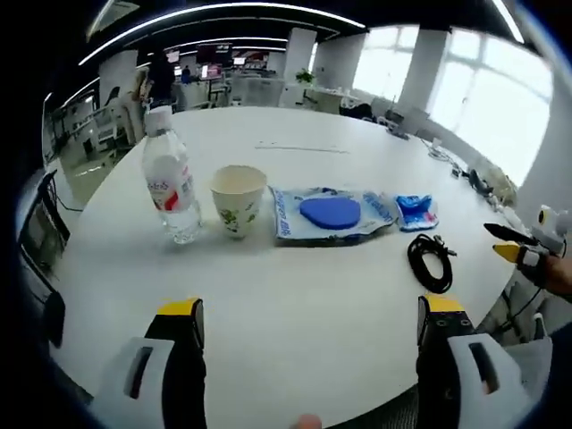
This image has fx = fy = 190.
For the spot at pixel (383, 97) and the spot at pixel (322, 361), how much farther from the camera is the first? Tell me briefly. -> The spot at pixel (383, 97) sits 266.2 centimetres further back.
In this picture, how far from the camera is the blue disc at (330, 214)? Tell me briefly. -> Maybe 30.5 centimetres.
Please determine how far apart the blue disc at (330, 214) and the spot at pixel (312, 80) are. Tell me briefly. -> About 362.9 centimetres apart.
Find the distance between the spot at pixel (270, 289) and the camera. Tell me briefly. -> Depth: 21.2 centimetres.
